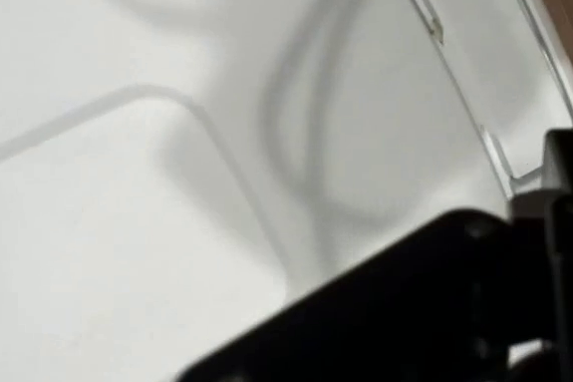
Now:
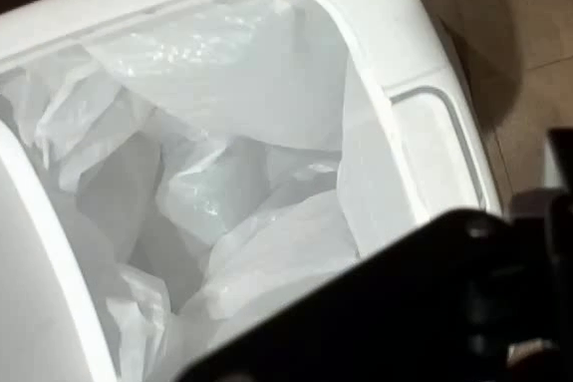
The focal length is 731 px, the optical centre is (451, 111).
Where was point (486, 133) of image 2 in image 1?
hidden
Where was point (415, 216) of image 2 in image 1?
[479, 143]
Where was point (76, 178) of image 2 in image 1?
out of view
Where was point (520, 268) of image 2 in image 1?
on the gripper
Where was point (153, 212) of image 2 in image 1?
hidden
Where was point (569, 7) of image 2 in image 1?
out of view
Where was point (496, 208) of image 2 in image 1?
out of view
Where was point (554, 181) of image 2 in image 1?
on the gripper
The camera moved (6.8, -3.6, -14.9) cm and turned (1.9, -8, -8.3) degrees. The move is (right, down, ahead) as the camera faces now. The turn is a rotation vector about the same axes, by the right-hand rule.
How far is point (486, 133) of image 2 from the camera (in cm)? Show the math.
Match in image 1: hidden, so can't triangulate
Estimated depth ≈ 105.6 cm
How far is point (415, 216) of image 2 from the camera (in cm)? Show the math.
Match in image 1: (479, 143)
Lens distortion: small
Corrected for the turn = (479, 143) rotated by (-1.9, 8, 8.3) degrees = (575, 179)
Parallax in x = 575 - 415 = 160 px
Pixels from centre = 575 - 451 = 124 px
Depth = (focal length * move right - pixels from centre * move ahead) / parallax = (731 * 6.8 - 124 * (-14.9)) / 160 = (4970.8 - (-1847.6)) / 160 = 6818.4 / 160 = 42.6 cm
